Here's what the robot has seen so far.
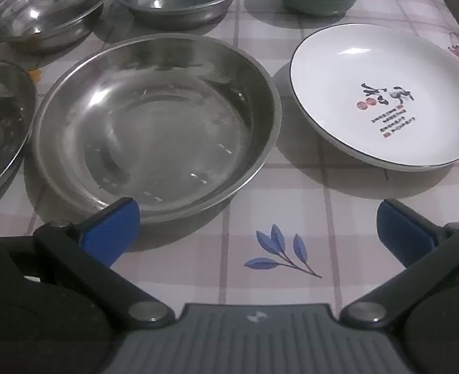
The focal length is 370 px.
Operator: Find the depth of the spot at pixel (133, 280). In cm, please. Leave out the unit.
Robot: 24.1
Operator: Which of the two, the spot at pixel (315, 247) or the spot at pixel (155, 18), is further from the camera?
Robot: spot at pixel (155, 18)
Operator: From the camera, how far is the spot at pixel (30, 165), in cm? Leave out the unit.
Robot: 29.3
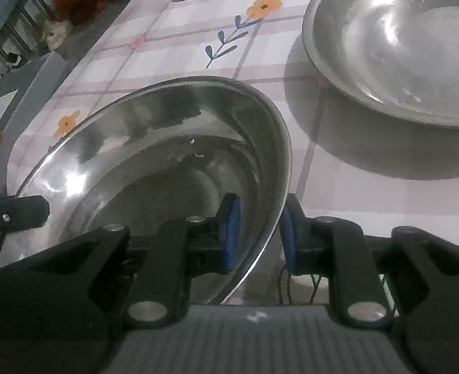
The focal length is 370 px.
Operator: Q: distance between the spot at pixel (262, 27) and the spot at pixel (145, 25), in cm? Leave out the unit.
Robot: 17.4
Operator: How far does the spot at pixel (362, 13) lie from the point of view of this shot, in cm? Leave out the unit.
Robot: 24.0
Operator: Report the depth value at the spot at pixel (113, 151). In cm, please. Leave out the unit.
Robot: 24.7
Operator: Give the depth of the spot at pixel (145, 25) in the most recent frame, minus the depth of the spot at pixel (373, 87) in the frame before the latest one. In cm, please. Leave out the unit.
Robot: 7.9
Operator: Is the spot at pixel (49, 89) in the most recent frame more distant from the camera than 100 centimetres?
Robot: No.
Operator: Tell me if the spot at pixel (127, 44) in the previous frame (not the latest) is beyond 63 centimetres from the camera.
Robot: No.
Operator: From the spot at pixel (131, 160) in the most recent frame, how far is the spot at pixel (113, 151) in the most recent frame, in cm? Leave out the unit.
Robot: 1.6
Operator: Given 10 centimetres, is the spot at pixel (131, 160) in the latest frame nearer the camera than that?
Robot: No.
